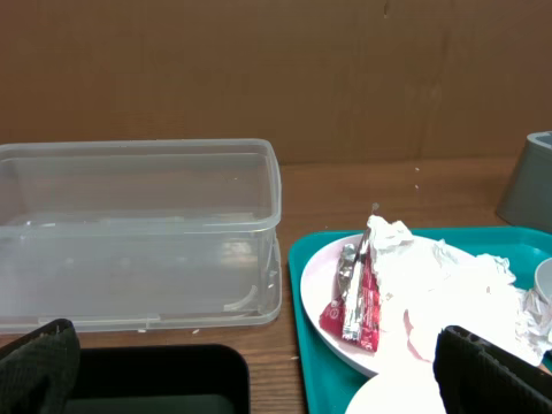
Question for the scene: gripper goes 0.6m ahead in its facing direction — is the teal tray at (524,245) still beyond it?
nope
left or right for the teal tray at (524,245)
right
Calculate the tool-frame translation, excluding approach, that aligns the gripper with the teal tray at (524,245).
right 0.292m and down 0.143m
